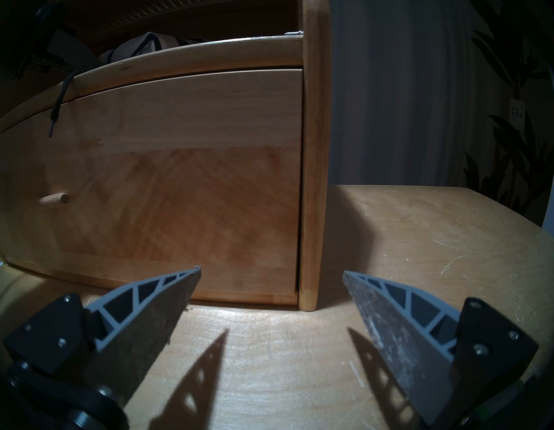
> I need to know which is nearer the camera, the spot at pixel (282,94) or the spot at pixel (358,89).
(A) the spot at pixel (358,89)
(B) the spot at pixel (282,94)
B
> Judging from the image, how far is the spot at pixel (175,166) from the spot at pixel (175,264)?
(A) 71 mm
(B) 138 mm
A
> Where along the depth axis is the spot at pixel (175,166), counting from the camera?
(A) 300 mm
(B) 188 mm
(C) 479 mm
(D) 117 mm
D
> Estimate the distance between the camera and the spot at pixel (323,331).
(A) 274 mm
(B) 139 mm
B
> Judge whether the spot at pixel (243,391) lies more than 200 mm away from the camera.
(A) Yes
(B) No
B
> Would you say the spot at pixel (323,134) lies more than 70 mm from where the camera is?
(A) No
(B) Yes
B
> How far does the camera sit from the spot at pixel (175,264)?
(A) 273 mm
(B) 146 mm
B
